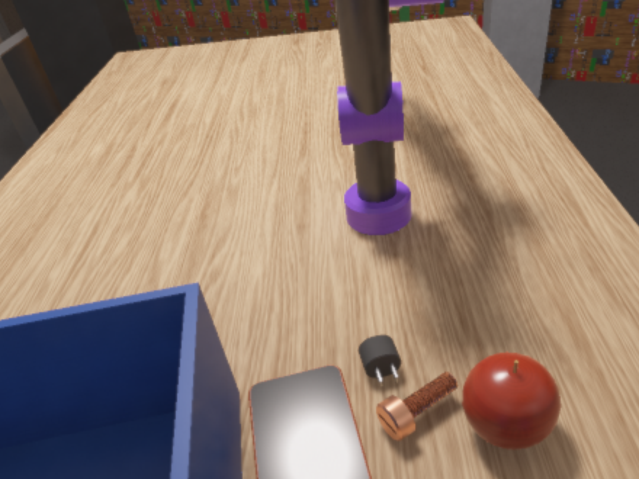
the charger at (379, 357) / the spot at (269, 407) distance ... 9.4 centimetres
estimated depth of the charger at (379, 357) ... 41.1 centimetres
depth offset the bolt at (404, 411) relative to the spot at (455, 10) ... -227.1 centimetres
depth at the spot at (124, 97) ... 103.0 centimetres
